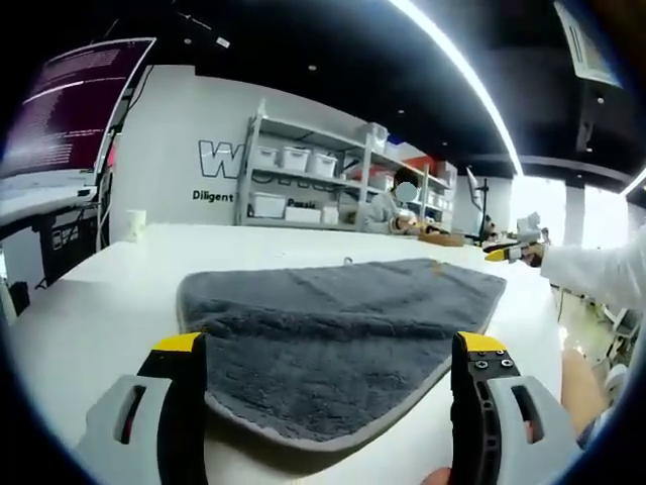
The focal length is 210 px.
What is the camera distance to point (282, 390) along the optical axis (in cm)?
12.1

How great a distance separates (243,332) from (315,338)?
70 millimetres

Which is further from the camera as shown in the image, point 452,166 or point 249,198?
point 452,166

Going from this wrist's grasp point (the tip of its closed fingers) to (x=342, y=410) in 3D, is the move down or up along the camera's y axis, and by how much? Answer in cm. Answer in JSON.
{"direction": "down", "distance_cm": 6.0}

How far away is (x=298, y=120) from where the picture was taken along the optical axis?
8.915 feet

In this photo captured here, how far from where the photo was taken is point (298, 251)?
607 mm

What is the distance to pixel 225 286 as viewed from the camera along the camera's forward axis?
0.269 metres

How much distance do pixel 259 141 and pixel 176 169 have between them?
1.135 m

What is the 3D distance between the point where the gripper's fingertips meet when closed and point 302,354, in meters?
0.068

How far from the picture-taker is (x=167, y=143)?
1.804 metres

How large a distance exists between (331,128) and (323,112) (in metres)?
0.300

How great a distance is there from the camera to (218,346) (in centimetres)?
15.4

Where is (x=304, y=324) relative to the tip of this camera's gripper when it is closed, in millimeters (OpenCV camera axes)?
(-21, 33, 81)

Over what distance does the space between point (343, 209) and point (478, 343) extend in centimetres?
322.6

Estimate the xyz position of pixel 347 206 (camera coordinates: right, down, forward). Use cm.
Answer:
(32.1, -55.9, 329.0)

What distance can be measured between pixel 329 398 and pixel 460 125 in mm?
4303

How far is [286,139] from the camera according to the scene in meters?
2.655

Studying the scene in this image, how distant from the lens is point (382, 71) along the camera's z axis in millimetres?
1979

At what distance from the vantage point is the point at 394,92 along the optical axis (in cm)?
240.7

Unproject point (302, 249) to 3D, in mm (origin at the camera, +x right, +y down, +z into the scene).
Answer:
(-74, 19, 639)

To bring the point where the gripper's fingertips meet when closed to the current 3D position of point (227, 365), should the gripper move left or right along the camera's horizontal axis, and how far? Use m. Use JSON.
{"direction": "left", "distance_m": 0.075}

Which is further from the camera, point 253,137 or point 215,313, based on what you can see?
point 253,137

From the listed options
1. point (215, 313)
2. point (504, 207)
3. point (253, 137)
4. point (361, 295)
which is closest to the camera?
point (215, 313)

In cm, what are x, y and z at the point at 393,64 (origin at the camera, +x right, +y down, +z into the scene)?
(78.9, -212.8, 179.7)

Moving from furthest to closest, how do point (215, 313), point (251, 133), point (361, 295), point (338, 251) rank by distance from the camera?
point (251, 133), point (338, 251), point (361, 295), point (215, 313)

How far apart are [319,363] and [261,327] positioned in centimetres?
6.9
